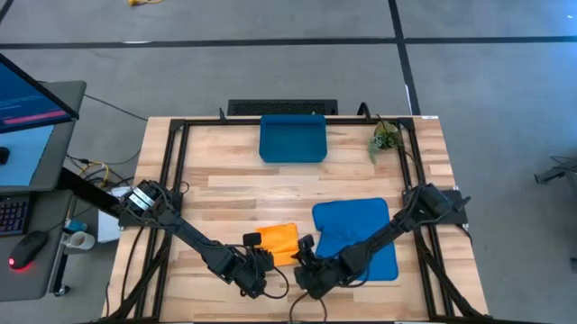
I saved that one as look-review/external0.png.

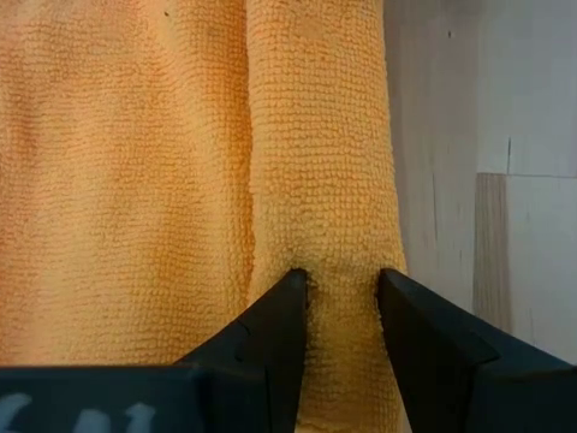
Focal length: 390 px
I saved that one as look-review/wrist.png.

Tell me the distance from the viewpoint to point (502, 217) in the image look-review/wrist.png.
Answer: about 11.4 centimeters
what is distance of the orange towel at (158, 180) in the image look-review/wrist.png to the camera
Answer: about 13.1 centimeters
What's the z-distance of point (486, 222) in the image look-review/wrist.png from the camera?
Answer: about 11.5 centimeters
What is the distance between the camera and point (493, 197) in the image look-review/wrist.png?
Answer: about 11.6 centimeters
